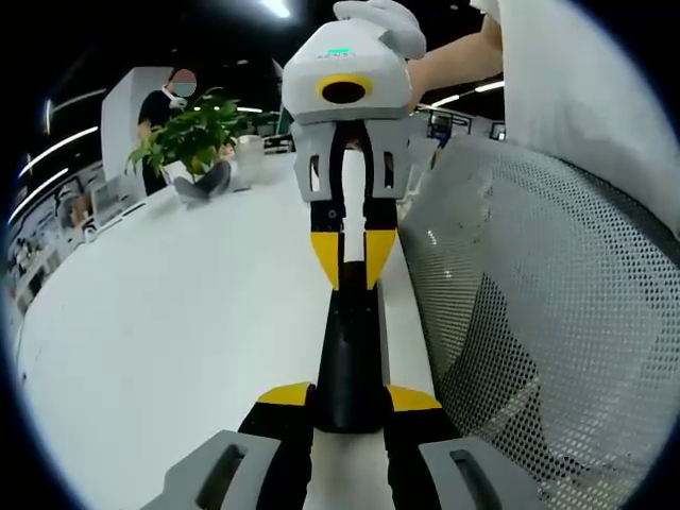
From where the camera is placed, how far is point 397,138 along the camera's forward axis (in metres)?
0.138

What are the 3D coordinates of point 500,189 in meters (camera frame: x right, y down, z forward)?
(0.125, -0.072, 0.149)

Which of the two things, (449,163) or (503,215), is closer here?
(503,215)

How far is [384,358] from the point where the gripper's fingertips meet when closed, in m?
0.037

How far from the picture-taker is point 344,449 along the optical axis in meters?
0.098

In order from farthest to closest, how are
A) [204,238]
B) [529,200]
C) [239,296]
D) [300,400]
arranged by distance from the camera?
[204,238] → [239,296] → [529,200] → [300,400]

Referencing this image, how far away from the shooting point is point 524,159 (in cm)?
12.4

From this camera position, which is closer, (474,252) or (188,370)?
(188,370)

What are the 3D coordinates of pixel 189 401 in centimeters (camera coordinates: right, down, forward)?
(-11.5, 8.9, 10.9)

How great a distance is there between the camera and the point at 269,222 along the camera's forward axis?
0.340 meters

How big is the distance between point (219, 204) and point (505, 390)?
22.81 inches

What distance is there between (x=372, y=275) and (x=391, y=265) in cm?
6.6

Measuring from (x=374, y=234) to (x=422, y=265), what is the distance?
0.089 metres

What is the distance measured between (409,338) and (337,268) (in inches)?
3.12

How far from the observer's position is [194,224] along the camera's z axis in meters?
0.353

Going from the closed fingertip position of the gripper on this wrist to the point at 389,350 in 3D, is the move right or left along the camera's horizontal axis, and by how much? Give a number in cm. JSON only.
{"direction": "right", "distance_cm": 3.0}

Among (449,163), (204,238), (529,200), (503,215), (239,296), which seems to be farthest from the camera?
(204,238)

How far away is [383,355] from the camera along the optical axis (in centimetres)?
15.2

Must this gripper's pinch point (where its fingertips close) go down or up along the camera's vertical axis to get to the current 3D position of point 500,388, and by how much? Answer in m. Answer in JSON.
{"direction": "down", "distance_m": 0.020}

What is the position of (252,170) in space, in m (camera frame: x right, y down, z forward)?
(-0.267, -0.279, 0.513)

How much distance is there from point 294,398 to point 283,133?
1922mm

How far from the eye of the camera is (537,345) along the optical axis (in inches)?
3.66

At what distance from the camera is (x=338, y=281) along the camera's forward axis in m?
0.186

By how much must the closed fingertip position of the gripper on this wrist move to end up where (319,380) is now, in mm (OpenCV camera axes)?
(-19, 18, 8)

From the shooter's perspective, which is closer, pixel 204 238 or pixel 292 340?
pixel 292 340

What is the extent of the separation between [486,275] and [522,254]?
1.38 inches

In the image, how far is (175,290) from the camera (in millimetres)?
200
